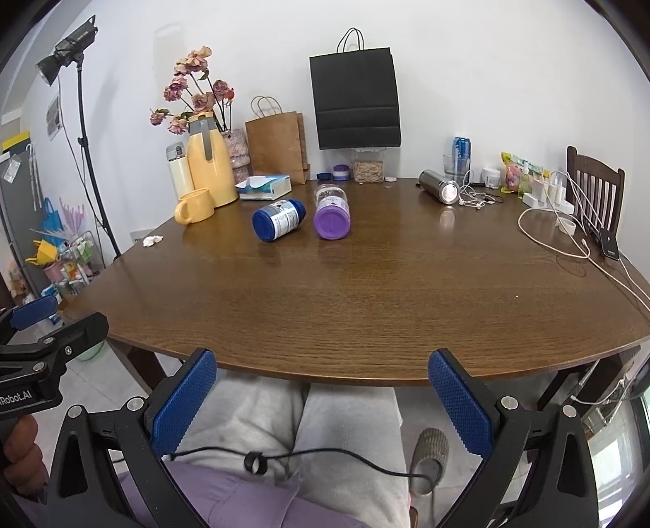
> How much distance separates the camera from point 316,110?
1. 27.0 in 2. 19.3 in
1
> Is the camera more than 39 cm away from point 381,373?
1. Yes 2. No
2
